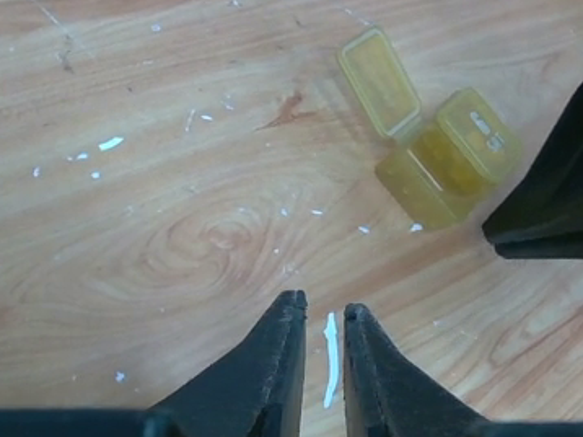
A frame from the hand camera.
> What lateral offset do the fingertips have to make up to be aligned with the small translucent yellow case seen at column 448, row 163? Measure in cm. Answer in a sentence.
The arm's lateral step to align the jaws with the small translucent yellow case is 4.9 centimeters right.
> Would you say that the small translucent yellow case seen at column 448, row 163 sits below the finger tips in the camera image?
No.
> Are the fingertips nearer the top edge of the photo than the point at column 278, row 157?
No.
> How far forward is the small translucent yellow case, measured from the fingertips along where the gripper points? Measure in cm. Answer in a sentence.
The axial distance from the jaws to the small translucent yellow case is 11.2 centimeters.
